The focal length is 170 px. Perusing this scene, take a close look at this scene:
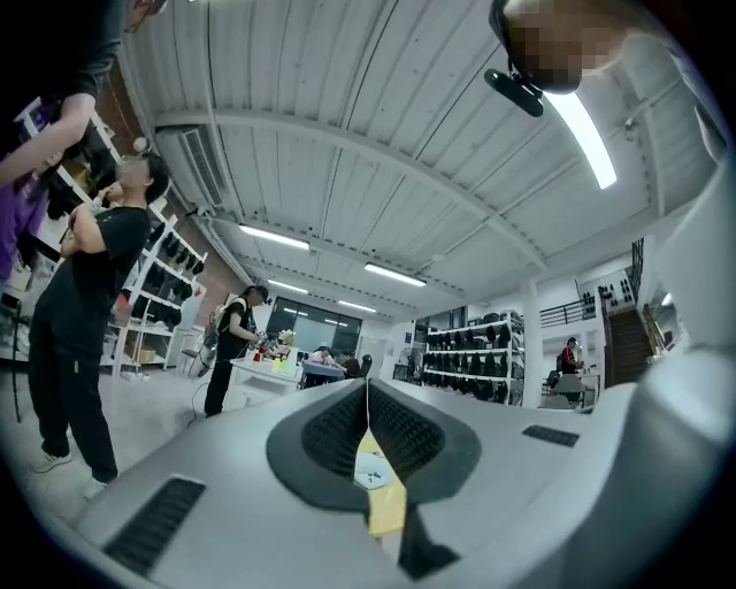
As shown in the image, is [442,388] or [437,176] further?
[442,388]

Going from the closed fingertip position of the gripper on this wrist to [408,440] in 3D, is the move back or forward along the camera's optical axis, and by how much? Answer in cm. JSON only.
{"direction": "back", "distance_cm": 4.1}

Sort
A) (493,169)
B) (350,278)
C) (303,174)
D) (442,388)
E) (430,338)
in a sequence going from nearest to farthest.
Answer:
(493,169), (303,174), (442,388), (430,338), (350,278)

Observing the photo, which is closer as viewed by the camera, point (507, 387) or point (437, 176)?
point (437, 176)

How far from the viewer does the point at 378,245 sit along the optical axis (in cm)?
301.7

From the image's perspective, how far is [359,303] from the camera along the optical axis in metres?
5.269

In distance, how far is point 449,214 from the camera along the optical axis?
2051 millimetres

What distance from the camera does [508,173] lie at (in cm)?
127.8

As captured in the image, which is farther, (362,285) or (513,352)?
(362,285)

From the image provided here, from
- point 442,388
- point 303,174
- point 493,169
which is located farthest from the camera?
point 442,388

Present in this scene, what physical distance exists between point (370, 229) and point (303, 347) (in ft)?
13.973

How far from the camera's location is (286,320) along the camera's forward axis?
5245 millimetres

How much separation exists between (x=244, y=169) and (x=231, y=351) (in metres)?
2.327

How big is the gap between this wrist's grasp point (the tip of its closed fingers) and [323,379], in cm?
381.1

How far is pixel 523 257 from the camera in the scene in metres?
2.328

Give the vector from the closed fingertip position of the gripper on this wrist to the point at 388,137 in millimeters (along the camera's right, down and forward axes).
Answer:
(199, -1566, 1210)

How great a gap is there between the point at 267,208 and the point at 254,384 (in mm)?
2644

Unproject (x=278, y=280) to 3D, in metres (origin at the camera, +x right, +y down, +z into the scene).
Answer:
(-2.627, -0.460, 4.896)

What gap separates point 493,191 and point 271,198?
9.878 feet

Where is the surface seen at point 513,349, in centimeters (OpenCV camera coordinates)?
(222.8, 81.6, 211.9)

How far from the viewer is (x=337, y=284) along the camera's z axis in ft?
16.694

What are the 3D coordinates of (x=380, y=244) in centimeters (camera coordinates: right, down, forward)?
(24.0, -90.1, 299.5)

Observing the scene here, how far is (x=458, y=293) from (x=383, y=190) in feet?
10.119

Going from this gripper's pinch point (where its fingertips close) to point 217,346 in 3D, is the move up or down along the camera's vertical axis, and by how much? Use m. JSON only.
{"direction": "down", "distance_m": 0.431}

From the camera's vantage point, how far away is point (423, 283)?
10.468 feet

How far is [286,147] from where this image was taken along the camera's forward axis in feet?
4.954

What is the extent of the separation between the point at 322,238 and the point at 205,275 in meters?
2.905
